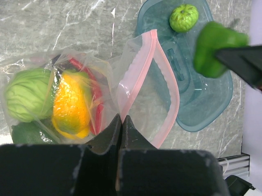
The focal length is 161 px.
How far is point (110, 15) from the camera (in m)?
0.398
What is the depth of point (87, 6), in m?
0.373
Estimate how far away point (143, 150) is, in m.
0.033
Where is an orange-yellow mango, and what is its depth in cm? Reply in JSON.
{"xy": [72, 104], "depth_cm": 25.2}
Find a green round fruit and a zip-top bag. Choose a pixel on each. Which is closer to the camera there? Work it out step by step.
Green round fruit: pixel (26, 94), depth ≈ 24.7 cm
Zip-top bag: pixel (143, 94), depth ≈ 44.7 cm
Compare the depths: 24.7 < 44.7
Closer to the camera: green round fruit
